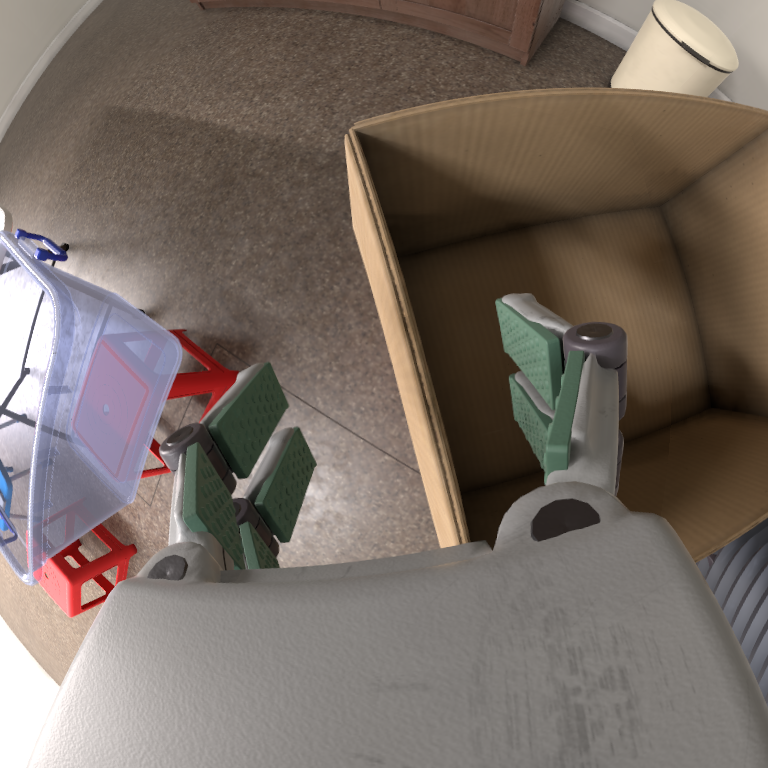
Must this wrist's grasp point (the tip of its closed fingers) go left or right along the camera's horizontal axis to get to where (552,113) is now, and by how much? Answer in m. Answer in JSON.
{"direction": "right", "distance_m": 0.095}

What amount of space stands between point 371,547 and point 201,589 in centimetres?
87.0

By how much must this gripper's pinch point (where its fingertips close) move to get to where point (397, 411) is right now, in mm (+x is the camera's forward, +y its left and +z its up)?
(676, -25, -53)

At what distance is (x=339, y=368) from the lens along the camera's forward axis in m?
0.816

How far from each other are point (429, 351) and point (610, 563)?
1.206ft

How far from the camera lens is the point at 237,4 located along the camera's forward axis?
0.794 meters

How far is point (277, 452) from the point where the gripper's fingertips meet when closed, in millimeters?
48

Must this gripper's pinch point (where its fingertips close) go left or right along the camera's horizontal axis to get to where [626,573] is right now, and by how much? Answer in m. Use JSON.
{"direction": "right", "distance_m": 0.018}

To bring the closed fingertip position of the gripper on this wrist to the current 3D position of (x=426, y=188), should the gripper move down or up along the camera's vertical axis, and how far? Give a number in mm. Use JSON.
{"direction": "up", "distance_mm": 149}

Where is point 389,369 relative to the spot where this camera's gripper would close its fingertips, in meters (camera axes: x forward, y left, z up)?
(0.674, -0.008, 0.039)

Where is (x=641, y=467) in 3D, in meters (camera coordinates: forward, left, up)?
(0.288, -0.250, -0.081)

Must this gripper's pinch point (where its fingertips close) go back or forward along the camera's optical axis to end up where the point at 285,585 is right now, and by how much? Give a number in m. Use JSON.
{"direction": "back", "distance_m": 0.091}

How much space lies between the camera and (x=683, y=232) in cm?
31.8

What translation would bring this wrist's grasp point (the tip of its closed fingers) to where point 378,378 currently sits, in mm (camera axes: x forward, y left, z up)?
(677, 17, 19)

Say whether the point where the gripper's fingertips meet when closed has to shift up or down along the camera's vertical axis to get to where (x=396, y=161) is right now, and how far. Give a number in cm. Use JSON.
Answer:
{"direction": "up", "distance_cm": 14.3}

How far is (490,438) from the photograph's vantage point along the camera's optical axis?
38.6 centimetres

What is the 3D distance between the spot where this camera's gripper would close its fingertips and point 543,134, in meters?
0.201

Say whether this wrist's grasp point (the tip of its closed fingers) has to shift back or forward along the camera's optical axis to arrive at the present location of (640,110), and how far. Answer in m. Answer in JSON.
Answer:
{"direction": "forward", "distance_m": 0.019}

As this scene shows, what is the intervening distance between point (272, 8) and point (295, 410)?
1467mm

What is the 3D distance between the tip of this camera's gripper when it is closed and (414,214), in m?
0.214
